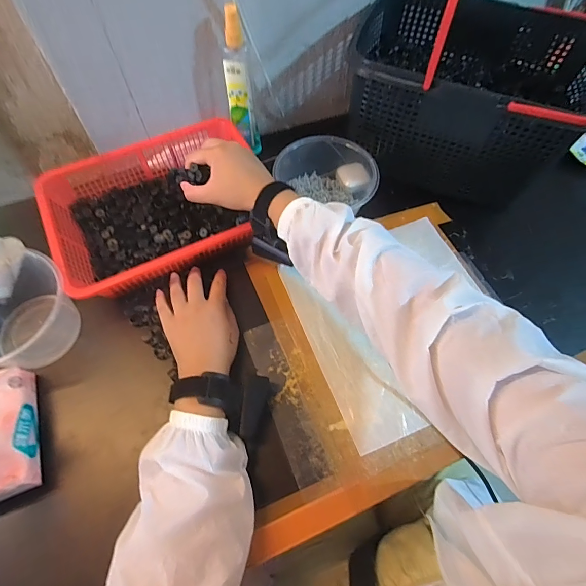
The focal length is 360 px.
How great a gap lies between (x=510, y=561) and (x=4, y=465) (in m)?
0.446

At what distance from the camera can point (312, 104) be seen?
0.646m

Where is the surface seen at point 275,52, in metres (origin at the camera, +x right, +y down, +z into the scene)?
(-0.027, -0.364, 0.545)

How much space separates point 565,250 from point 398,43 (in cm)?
42.7

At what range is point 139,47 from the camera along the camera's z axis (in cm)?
48.2

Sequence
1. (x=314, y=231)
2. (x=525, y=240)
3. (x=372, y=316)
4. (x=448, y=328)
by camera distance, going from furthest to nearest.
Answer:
1. (x=525, y=240)
2. (x=314, y=231)
3. (x=372, y=316)
4. (x=448, y=328)

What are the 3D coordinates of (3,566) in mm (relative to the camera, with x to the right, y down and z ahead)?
(-296, 279, 367)

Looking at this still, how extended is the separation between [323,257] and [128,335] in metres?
0.283

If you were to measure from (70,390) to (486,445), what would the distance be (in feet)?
1.503

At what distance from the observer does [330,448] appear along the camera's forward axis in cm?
41.3

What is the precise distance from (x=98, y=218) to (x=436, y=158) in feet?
1.669

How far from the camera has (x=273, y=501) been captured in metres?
0.392

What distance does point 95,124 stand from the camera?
21.29 inches

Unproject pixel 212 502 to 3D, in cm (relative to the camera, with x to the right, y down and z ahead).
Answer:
(-7.5, 19.4, 33.2)

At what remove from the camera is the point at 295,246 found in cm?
40.0

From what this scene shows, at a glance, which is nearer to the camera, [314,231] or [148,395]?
[314,231]

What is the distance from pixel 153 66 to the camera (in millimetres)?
507

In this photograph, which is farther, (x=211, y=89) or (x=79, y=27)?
(x=211, y=89)

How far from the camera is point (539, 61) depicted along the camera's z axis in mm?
567

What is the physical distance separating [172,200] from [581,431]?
535 mm

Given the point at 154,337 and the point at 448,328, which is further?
the point at 154,337

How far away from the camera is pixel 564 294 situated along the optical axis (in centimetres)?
51.1

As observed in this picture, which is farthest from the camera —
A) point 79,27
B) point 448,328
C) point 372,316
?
point 79,27
